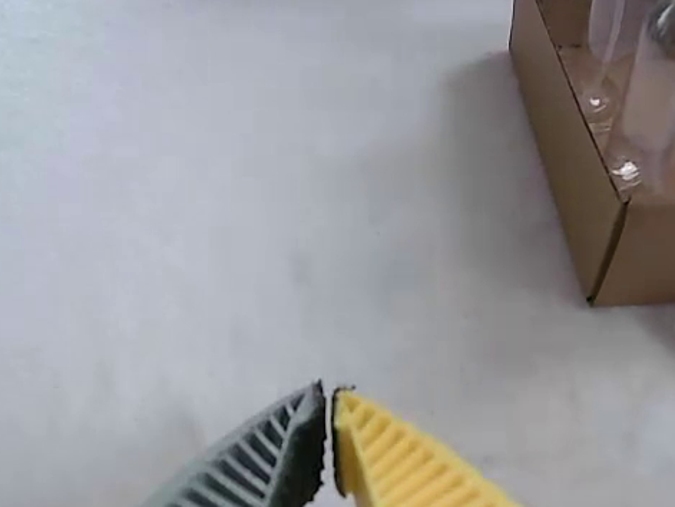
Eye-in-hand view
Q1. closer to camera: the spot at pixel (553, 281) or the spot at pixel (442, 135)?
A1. the spot at pixel (553, 281)

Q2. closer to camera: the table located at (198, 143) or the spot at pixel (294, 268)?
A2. the spot at pixel (294, 268)

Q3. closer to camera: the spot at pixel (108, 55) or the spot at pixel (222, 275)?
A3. the spot at pixel (222, 275)

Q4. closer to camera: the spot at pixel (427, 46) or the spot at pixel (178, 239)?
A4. the spot at pixel (178, 239)

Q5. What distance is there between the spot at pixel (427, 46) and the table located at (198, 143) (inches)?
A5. approximately 5.7 inches

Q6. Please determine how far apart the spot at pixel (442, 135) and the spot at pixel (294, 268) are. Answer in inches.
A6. approximately 4.2 inches

